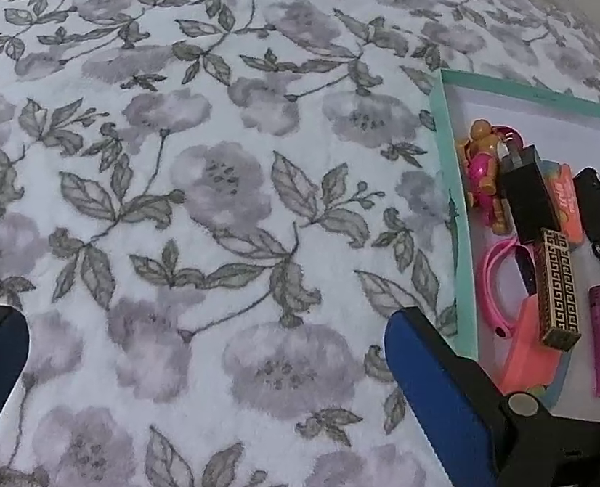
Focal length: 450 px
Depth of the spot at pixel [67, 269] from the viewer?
around 10.0 in
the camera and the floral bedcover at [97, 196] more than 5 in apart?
yes
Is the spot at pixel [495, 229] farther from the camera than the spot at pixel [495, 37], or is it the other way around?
the spot at pixel [495, 37]
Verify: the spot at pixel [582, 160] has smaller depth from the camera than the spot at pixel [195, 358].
no
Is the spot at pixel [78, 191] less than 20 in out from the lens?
yes
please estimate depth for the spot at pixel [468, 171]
around 11.4 in
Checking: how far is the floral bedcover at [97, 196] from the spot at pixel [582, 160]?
around 16.1 in
